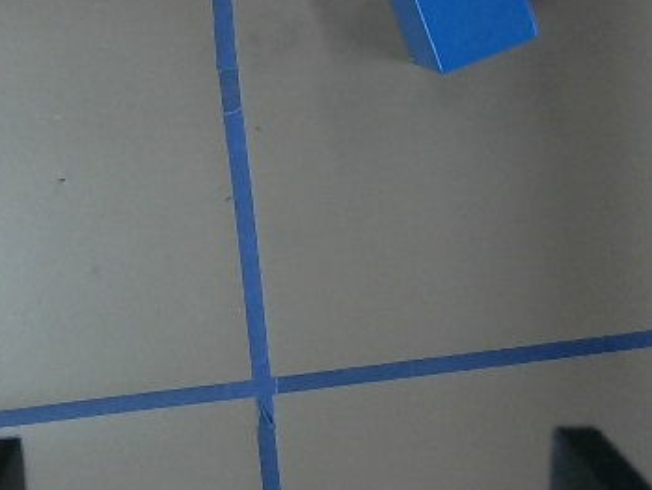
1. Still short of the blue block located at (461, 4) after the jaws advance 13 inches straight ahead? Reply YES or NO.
NO
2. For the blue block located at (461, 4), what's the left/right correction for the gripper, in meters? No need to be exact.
0.10 meters to the right
